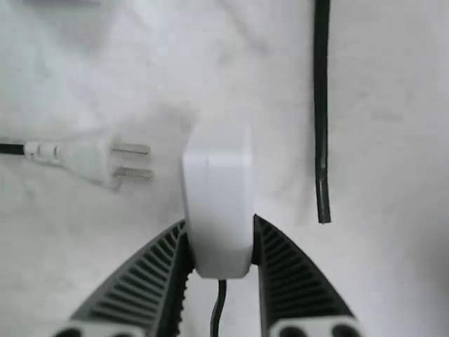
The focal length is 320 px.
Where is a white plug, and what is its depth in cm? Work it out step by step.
Location: (88, 157)
Edge pixels: (88, 137), (88, 180)
Size in the image = 180 - 137 = 43 px
True size ~ 2.0 cm
Depth = focal length * true size / size in the image = 320 * 2.0 / 43 = 14.9 cm
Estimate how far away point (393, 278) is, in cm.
17.8
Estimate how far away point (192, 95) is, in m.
0.135
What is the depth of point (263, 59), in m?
0.129
